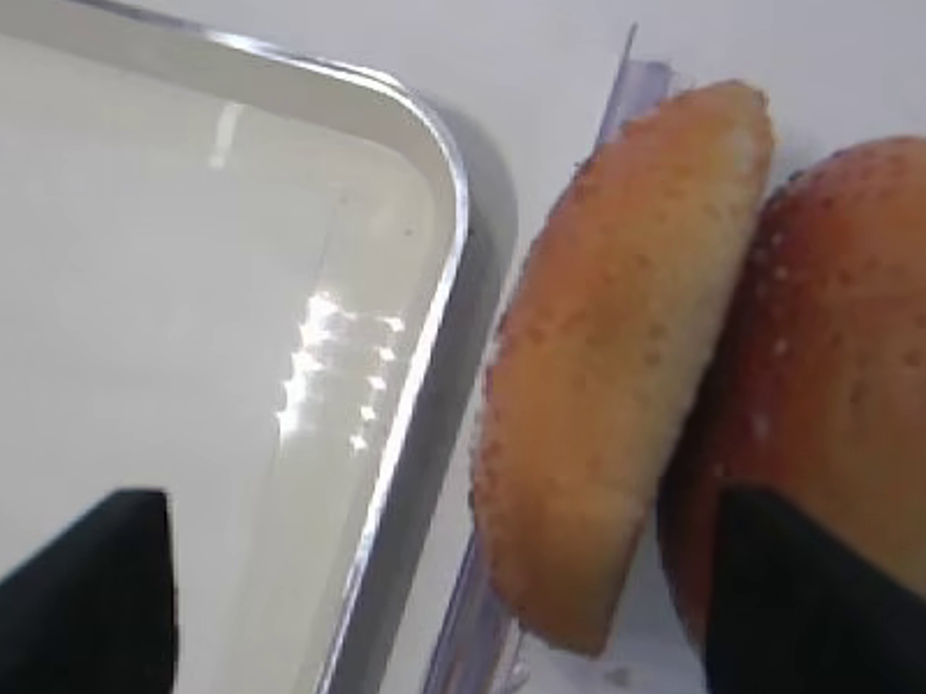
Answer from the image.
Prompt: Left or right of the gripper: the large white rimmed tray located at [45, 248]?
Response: Left

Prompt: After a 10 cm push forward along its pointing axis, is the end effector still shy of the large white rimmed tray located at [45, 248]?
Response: Yes

